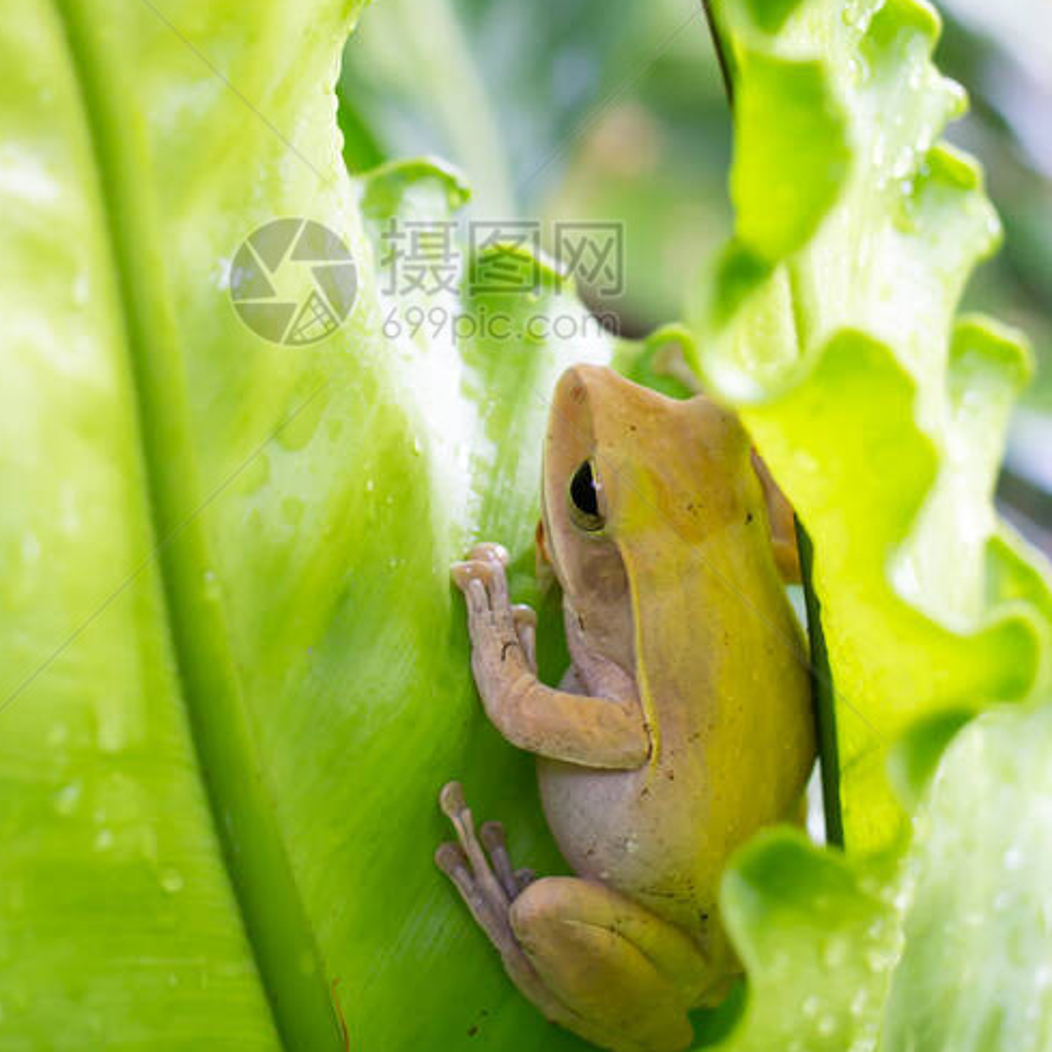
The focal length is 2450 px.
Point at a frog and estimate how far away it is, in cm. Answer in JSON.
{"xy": [635, 708], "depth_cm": 18.6}
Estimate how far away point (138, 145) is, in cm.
14.3
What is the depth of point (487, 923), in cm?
16.6
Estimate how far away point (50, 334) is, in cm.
14.1
